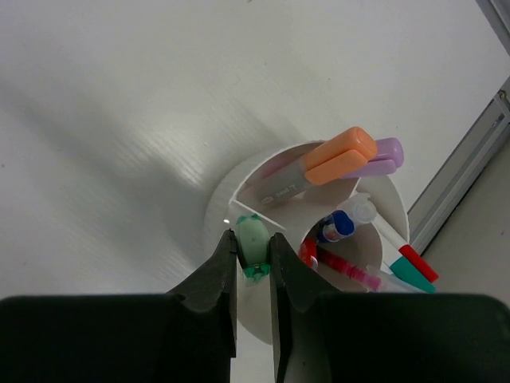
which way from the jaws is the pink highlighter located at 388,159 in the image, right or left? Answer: Right.
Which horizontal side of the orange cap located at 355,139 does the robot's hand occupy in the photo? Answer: Left.
